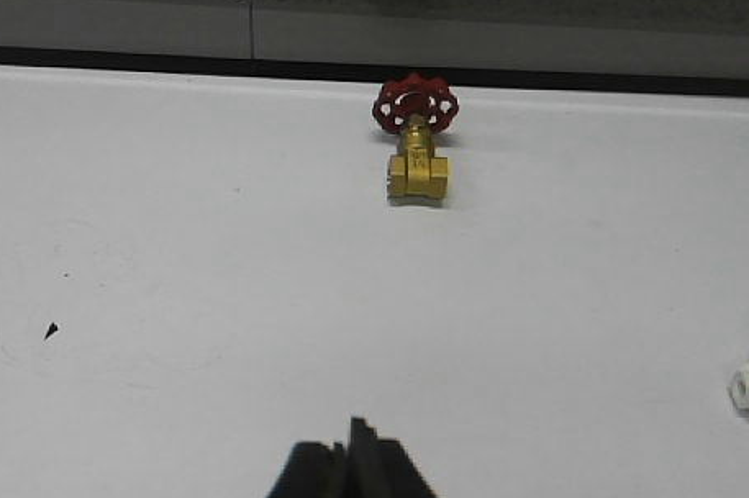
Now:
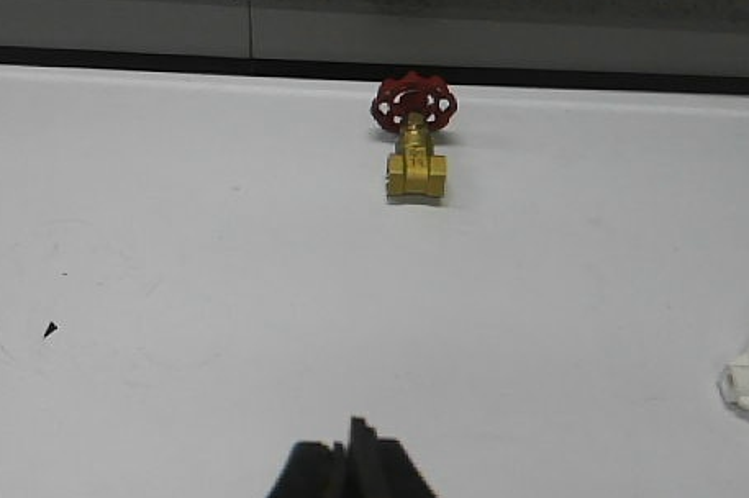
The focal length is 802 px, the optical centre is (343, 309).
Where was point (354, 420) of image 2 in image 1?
[355, 420]
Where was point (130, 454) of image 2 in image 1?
[131, 456]
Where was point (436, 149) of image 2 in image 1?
[438, 151]
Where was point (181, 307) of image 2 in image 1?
[182, 308]
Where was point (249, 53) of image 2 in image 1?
[251, 54]
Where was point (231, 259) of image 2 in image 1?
[233, 260]
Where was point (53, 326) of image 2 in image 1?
[54, 327]
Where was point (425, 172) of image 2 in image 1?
[426, 174]
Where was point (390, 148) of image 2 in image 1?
[392, 149]
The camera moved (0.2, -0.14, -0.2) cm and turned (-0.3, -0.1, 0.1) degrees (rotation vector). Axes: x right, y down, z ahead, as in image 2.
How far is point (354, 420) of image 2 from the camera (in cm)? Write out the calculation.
In image 1: (355, 420)
Lens distortion: small
With the camera's turn undone = (355, 420) rotated by (0.3, 0.1, -0.1) degrees = (357, 416)
Parallax in y = 416 - 420 = -4 px, too small to triangulate
Estimated depth ≈ 37.5 cm
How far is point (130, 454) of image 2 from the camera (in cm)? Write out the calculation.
In image 1: (131, 456)
Lens distortion: small
With the camera's turn undone = (131, 456) rotated by (0.3, 0.1, -0.1) degrees = (133, 452)
Parallax in x = 133 - 130 = 3 px, too small to triangulate
Estimated depth ≈ 35.8 cm
